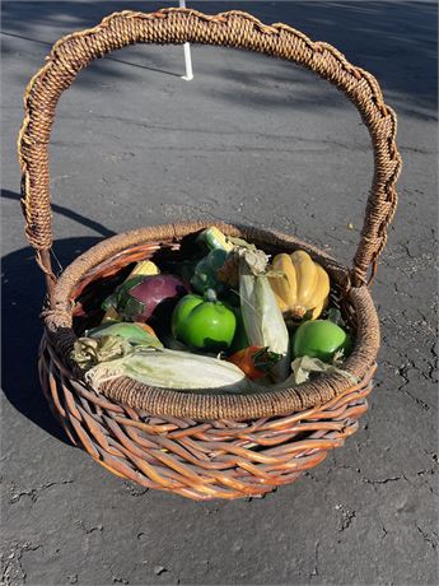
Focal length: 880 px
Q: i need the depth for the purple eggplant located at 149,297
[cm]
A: 106.8
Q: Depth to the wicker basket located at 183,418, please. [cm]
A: 87.2
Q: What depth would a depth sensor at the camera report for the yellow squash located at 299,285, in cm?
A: 106.1
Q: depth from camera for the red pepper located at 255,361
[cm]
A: 97.6
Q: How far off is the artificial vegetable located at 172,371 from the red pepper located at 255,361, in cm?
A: 10.3
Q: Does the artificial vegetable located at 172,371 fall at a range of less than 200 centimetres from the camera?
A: Yes
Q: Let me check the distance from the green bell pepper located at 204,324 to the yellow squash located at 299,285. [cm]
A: 13.4
